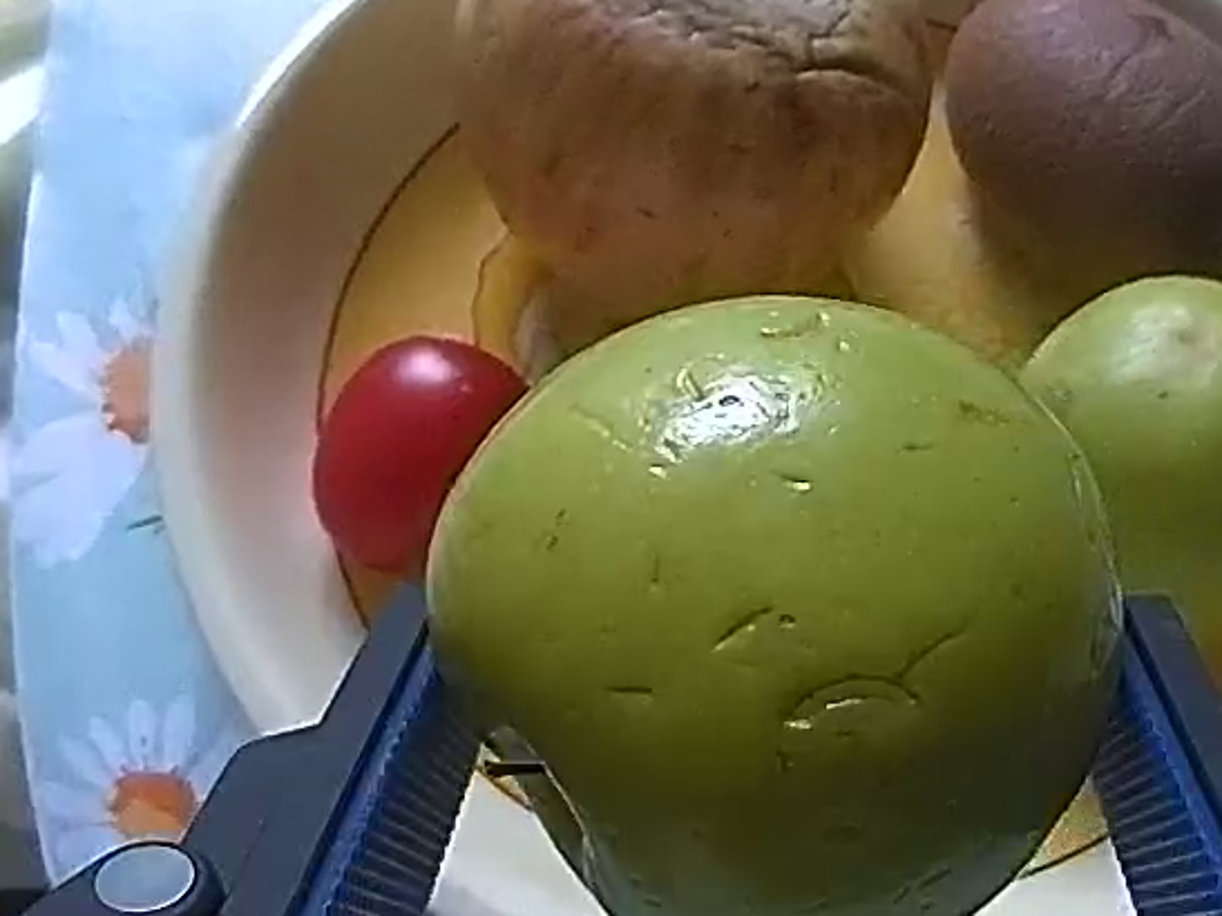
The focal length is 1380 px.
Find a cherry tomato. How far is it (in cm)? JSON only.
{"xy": [416, 405], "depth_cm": 18.3}
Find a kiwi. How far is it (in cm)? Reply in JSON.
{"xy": [1111, 144], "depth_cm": 21.1}
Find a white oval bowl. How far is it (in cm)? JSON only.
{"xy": [342, 112], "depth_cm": 21.6}
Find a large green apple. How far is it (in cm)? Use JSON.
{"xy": [776, 577], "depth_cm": 8.6}
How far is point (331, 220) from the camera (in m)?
0.215
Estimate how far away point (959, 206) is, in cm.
24.1
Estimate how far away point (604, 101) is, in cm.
17.5
